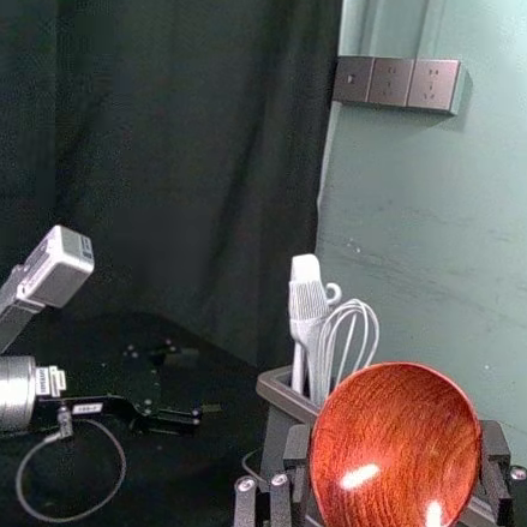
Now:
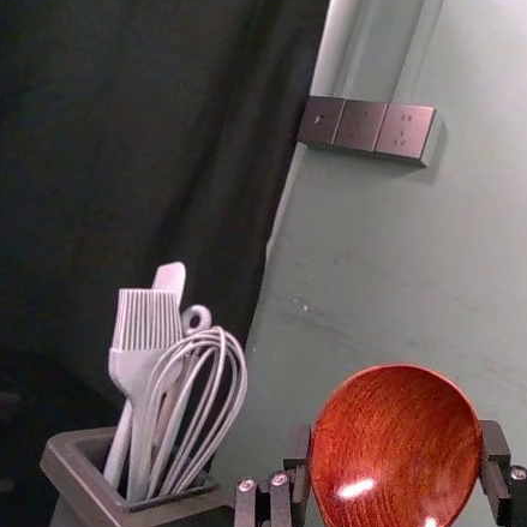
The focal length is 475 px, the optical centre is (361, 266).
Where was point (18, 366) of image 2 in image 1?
[140, 325]
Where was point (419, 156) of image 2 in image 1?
[448, 108]
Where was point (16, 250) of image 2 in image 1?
[120, 232]
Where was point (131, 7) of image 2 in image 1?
[178, 4]
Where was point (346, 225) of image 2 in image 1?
[386, 174]
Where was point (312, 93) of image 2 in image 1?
[341, 53]
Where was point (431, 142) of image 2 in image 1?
[458, 93]
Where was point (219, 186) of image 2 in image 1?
[271, 153]
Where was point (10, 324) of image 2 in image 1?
[125, 293]
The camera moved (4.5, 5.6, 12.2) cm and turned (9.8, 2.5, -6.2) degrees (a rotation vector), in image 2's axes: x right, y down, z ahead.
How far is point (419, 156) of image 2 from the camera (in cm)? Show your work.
Same point in image 1: (448, 108)
Lens distortion: small
Without the rotation = (448, 108) rotated by (-9.8, -2.5, 6.2) degrees = (435, 203)
Shift in y = 203 − 156 = 47 px
Pixels from centre = 203 − 266 = -63 px
Depth = (focal length × move down − pixels from centre × move ahead) ÷ shift = (475 × 5.6 − (-63) × 12.2) ÷ 47 = (2660 − (-768.6)) ÷ 47 = 3428.6 ÷ 47 = 72.9 cm
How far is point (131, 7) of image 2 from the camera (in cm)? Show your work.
Same point in image 1: (178, 4)
Lens distortion: small
Without the rotation = (178, 4) rotated by (-9.8, -2.5, 6.2) degrees = (193, 81)
Shift in y = 81 − 7 = 74 px
Pixels from centre = 81 − 266 = -185 px
Depth = (focal length × move down − pixels from centre × move ahead) ÷ shift = (475 × 5.6 − (-185) × 12.2) ÷ 74 = (2660 − (-2257)) ÷ 74 = 4917 ÷ 74 = 66.4 cm
